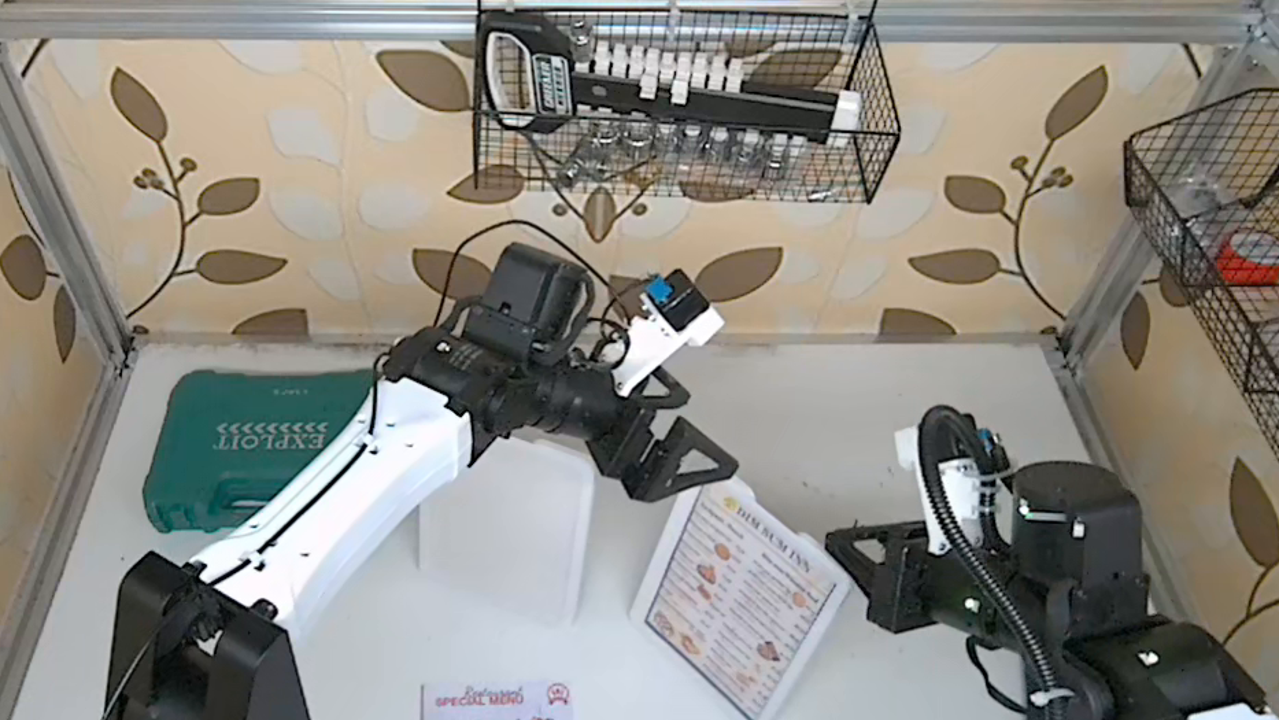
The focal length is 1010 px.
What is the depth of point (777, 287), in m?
1.19
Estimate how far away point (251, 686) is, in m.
0.48
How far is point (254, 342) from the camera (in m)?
1.24
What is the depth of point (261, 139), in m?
1.05
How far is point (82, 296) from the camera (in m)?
1.20
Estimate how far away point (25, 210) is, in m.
1.08
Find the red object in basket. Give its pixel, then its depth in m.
(1248, 257), 0.819 m
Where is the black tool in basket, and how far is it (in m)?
(532, 69), 0.861 m
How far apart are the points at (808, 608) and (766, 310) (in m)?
0.49
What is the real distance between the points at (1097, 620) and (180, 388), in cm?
91.3
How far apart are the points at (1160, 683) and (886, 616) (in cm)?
17.1
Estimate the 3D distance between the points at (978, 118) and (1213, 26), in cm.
20.5
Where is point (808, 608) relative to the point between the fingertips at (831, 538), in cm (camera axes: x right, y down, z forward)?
-0.8, 6.0, 3.6
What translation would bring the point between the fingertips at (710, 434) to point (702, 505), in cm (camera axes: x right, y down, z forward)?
0.5, 6.0, 6.7
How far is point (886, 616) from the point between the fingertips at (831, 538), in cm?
10.9
